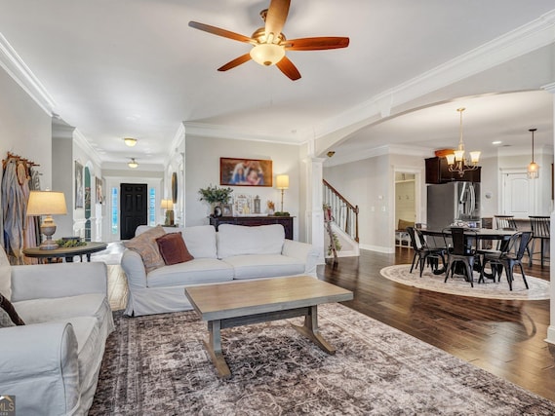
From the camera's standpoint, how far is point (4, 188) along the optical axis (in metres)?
3.06

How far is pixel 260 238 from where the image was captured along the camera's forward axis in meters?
4.39

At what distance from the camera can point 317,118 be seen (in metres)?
5.52

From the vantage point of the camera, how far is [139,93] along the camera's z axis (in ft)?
13.9

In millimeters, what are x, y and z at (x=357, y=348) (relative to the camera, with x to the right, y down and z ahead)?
(649, 1149, 2500)

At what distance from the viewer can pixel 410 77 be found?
383 centimetres

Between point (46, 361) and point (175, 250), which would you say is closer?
point (46, 361)

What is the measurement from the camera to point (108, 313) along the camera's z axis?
2.52m

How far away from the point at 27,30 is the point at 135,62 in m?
0.95

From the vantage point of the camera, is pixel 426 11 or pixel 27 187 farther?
pixel 27 187

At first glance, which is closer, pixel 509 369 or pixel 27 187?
pixel 509 369

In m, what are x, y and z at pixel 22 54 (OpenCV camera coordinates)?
(-2.74, -1.66, 3.14)

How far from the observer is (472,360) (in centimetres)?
234

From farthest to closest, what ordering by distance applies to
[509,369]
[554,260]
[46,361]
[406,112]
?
[406,112]
[554,260]
[509,369]
[46,361]

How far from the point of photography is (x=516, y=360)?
2356 mm

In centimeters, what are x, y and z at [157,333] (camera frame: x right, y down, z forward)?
(-111, 116, 273)

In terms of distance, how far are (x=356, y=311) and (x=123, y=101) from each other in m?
4.45

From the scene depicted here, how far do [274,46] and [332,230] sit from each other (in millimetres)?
5315

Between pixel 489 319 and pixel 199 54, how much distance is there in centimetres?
413

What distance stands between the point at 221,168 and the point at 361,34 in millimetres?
3661

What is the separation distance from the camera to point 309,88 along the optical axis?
4.14 m

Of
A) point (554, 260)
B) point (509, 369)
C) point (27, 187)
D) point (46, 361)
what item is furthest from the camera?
point (27, 187)

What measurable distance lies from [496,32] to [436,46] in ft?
1.61
